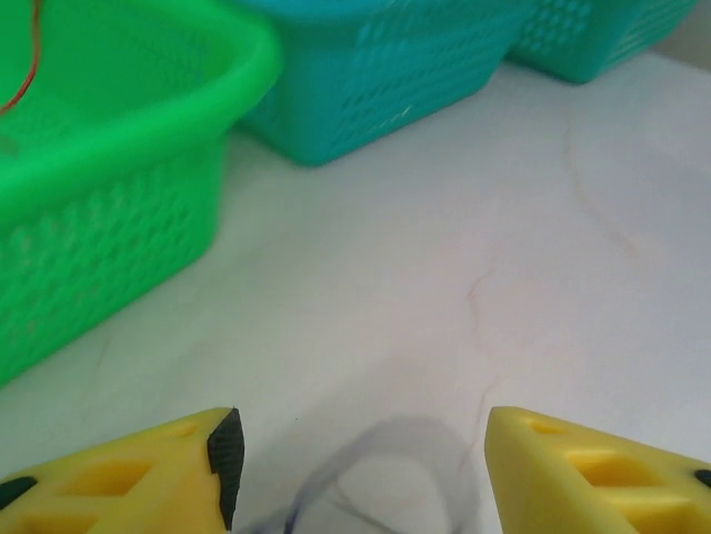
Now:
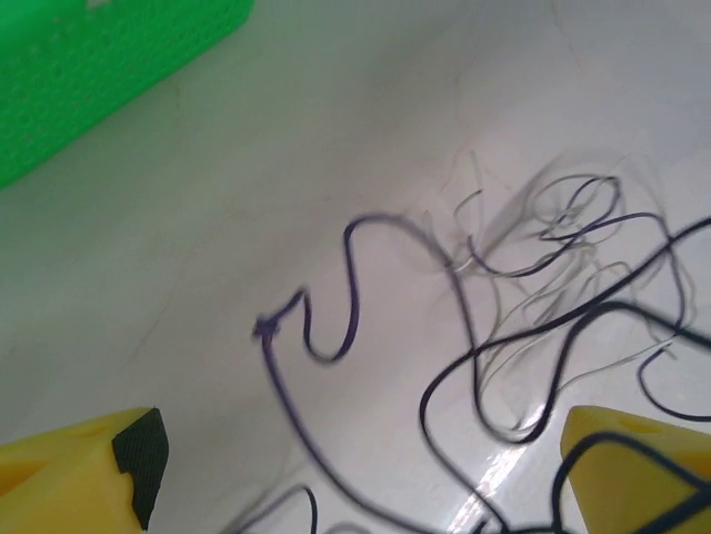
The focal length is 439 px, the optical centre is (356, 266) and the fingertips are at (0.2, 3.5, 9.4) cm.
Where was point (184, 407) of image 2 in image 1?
out of view
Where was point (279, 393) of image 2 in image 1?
out of view
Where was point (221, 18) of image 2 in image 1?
[175, 247]
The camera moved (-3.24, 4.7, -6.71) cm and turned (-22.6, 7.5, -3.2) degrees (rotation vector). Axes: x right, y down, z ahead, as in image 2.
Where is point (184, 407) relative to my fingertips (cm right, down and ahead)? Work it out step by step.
In image 1: out of view, so can't triangulate
Depth by eye ≈ 17.8 cm
Right of the camera = (x - centre x) · depth / focal length = (184 - 356) · 17.8 / 439 = -7.0 cm
Down from the camera = (y - centre y) · depth / focal length = (407 - 266) · 17.8 / 439 = 5.7 cm
From the fingertips = (right, down, depth) - fingertips = (-7.0, 5.7, 17.8) - (0.2, 3.5, 9.4) = (-7.2, 2.2, 8.4) cm
Between the fingers? no
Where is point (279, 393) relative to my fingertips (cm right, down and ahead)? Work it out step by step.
In image 1: out of view, so can't triangulate
Depth by eye ≈ 18.8 cm
Right of the camera = (x - centre x) · depth / focal length = (279 - 356) · 18.8 / 439 = -3.3 cm
Down from the camera = (y - centre y) · depth / focal length = (393 - 266) · 18.8 / 439 = 5.4 cm
From the fingertips = (right, down, depth) - fingertips = (-3.3, 5.4, 18.8) - (0.2, 3.5, 9.4) = (-3.5, 1.9, 9.4) cm
Between the fingers? no
